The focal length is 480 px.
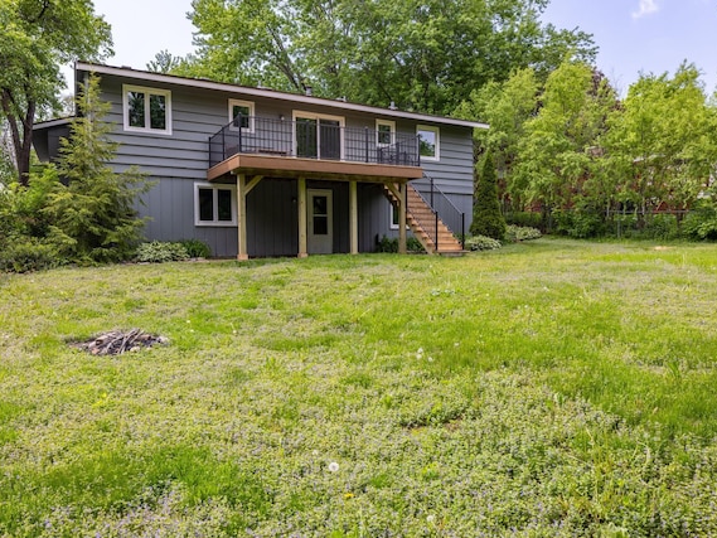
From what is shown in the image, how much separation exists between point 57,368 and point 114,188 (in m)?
7.71

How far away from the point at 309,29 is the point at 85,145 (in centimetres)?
2029

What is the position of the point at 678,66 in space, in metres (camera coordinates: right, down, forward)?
(11.49, -7.29, 17.57)

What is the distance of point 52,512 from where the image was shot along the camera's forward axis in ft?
6.85

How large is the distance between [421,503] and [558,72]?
69.0 feet

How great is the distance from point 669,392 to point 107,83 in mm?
13040

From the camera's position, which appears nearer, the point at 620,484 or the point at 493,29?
the point at 620,484

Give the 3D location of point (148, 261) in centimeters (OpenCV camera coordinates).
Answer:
(-490, -18, 1092)

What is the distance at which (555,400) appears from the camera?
10.4 feet

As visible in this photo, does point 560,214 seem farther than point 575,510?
Yes

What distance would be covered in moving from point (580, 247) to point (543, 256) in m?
4.40

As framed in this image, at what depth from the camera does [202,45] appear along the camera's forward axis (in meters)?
27.3

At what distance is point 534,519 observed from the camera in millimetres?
2058

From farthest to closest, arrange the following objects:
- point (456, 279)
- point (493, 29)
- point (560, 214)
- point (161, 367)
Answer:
1. point (493, 29)
2. point (560, 214)
3. point (456, 279)
4. point (161, 367)

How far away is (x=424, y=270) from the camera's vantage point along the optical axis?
9043 mm

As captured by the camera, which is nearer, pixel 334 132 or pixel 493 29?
pixel 334 132

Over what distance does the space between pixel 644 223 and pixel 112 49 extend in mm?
23280

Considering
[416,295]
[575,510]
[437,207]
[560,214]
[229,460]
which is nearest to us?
[575,510]

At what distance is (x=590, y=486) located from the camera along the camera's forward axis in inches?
89.1

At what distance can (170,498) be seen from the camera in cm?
220

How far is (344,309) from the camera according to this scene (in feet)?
19.2

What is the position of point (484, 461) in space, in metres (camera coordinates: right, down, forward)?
(0.66, 1.01, 2.51)

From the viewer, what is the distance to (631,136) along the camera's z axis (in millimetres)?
16967
